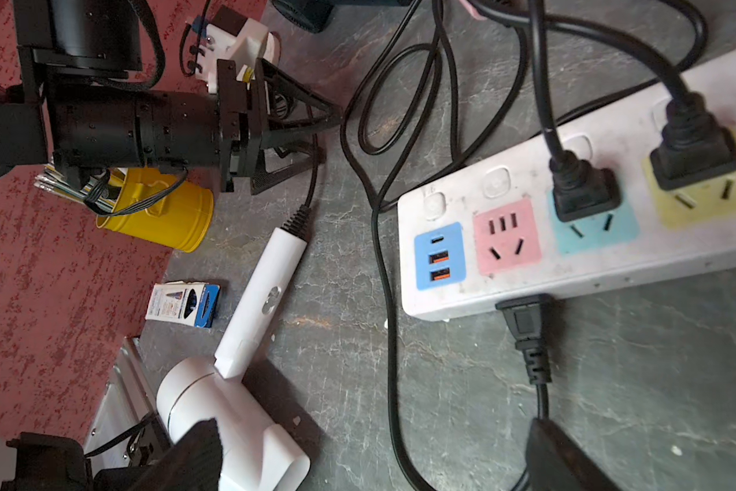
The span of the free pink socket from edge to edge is 3.3 cm.
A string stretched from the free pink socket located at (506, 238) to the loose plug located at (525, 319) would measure 4.0 cm.
